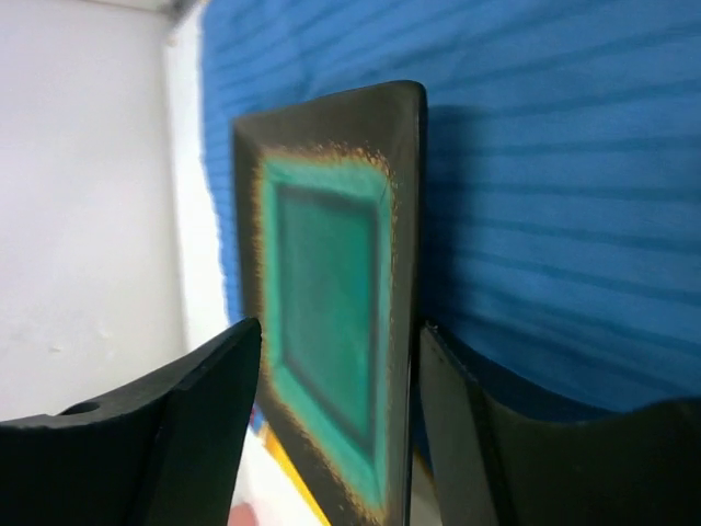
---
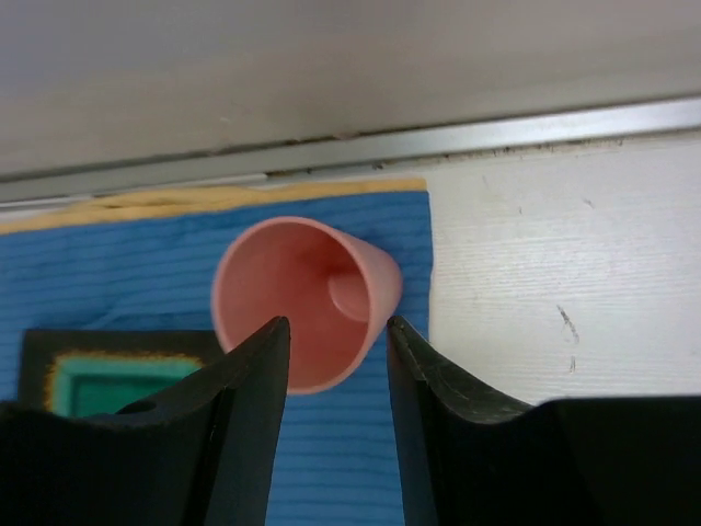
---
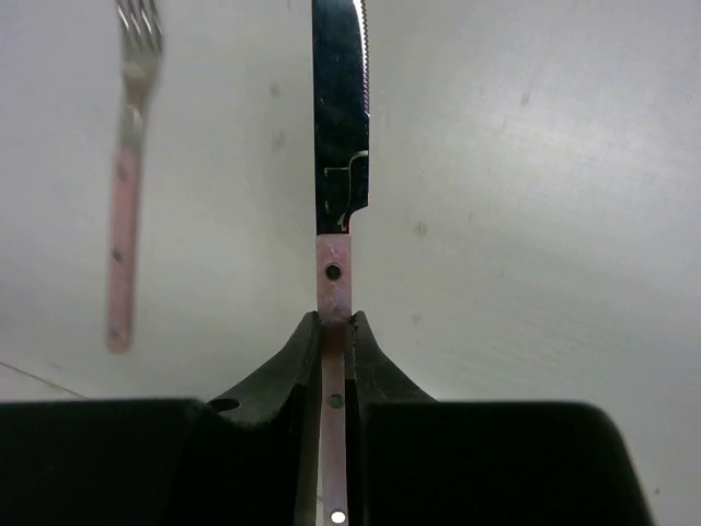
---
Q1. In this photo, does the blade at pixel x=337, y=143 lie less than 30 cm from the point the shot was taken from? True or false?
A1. true

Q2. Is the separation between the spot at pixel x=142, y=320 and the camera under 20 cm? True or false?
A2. false

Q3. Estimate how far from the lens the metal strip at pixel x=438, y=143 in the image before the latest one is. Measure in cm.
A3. ~33.2 cm

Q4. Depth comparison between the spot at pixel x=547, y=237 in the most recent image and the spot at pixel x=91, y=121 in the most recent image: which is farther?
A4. the spot at pixel x=91, y=121 in the most recent image

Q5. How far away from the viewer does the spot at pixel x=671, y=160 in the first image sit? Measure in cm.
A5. ~9.2 cm

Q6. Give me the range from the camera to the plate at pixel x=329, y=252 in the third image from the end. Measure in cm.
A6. ~19.6 cm

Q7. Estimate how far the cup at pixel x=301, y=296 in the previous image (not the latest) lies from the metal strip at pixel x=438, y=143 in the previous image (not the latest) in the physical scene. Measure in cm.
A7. ~15.9 cm

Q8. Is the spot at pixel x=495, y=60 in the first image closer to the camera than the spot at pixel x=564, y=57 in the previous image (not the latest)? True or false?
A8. true

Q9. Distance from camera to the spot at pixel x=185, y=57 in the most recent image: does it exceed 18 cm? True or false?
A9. true

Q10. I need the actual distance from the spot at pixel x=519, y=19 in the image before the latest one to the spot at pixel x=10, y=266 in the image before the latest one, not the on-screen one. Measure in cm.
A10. ~45.9 cm

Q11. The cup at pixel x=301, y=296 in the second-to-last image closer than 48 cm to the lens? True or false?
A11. true

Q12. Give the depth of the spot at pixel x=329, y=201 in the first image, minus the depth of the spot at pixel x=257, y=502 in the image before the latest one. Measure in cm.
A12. 9.1 cm

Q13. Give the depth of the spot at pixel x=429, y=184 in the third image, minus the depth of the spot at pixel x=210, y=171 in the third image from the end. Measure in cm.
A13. -14.3 cm

